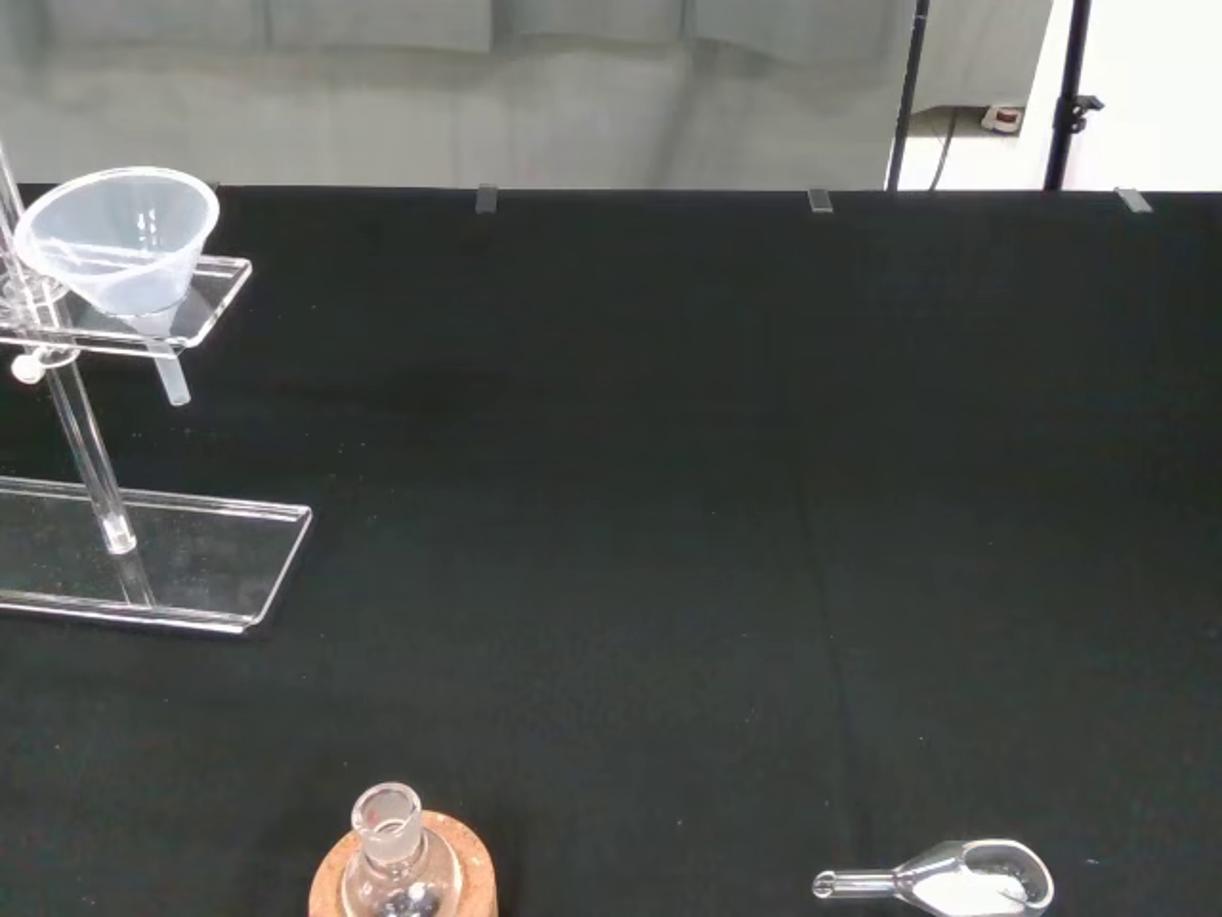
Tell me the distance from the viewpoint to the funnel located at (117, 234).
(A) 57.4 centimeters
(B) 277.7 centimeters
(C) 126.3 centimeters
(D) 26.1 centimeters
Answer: (A) 57.4 centimeters
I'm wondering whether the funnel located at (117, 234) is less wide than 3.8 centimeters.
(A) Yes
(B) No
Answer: (B) No
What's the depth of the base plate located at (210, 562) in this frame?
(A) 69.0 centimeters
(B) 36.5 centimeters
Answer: (A) 69.0 centimeters
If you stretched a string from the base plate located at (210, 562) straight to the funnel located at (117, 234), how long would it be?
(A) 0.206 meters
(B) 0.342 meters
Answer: (A) 0.206 meters
